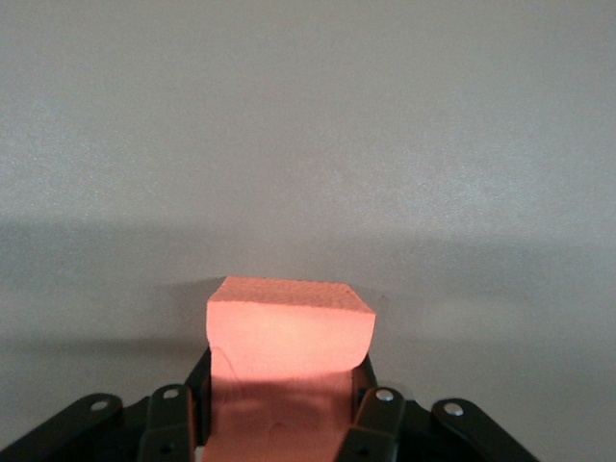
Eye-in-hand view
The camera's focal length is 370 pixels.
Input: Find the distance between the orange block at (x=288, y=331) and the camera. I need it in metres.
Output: I'd estimate 0.131 metres.
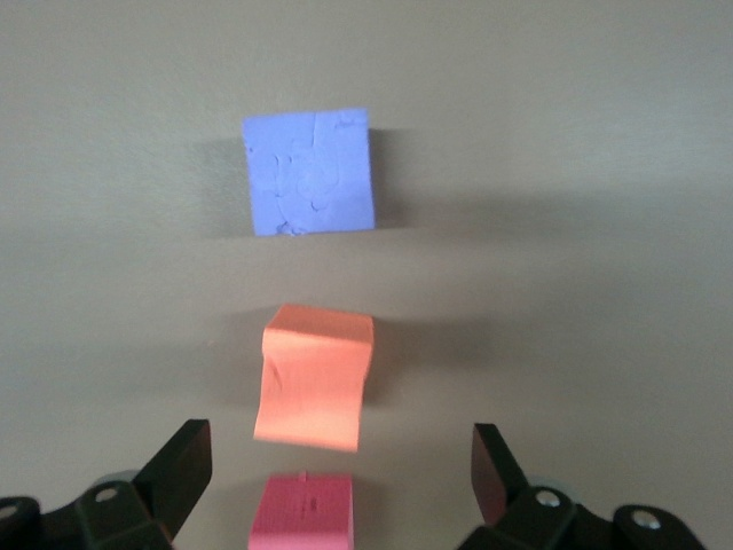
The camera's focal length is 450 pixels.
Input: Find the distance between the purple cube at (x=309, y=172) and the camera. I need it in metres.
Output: I'd estimate 0.221 metres.
